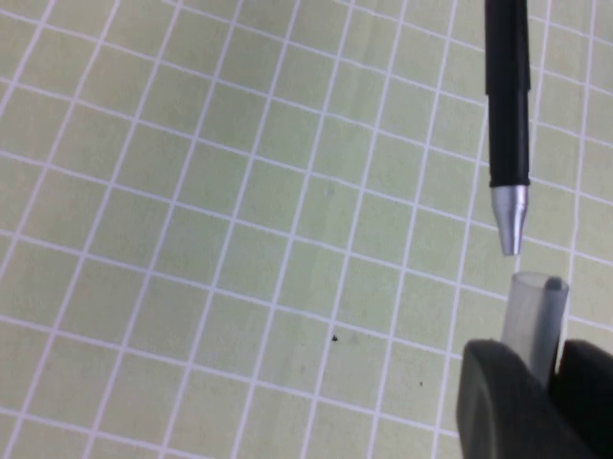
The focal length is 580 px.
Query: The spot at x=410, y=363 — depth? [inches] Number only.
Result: 14.7
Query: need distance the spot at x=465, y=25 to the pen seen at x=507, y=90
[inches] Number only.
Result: 14.9
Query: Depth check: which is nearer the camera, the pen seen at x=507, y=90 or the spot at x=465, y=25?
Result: pen seen at x=507, y=90
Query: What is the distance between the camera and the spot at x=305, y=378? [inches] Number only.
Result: 14.1
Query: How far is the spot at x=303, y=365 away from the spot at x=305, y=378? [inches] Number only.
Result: 0.3
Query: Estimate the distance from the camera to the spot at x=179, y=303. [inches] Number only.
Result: 14.1
